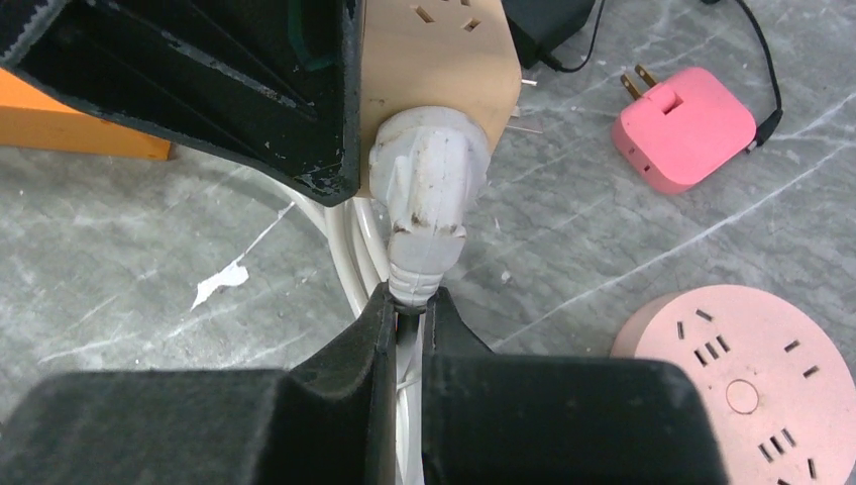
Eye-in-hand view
(1) If a horizontal line swept down the image from its top edge, which would it touch first, the white plug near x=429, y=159 or the pink adapter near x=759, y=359?
Solution: The white plug
(2) Applying a synthetic depth-of-field filter focused right near the lens, which would lose less detail, the pink adapter or the white plug?
Solution: The white plug
(3) Suppose a coordinate system puts the white plug at a higher x than the pink adapter. Toward which image side, left or right, does x increase?
Solution: Left
(4) Suppose the pink adapter gets packed so it sits right over the white plug. In the photo, does the pink adapter move right or left?
Solution: Left
(5) If the pink adapter were put where the white plug is and the white plug where the pink adapter is, would the white plug be moving away from the camera?
Solution: Yes
(6) Would the white plug have a bigger row number than the pink adapter in an image array where row 0 is the top?
Solution: No
